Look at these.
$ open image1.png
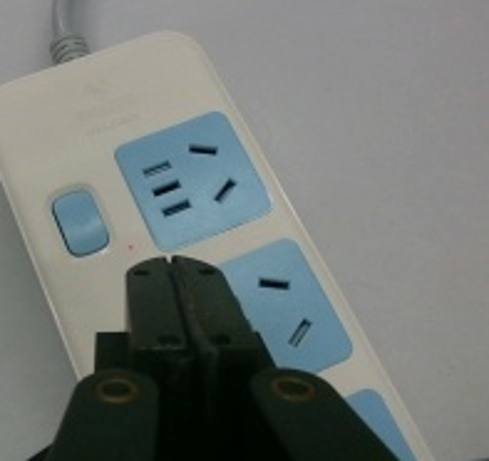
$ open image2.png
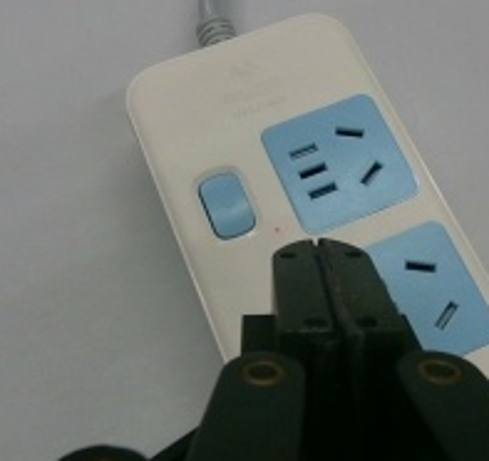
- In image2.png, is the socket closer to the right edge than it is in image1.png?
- Yes.
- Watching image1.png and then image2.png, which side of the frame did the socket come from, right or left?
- Left.
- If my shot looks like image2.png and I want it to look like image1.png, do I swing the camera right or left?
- Right.
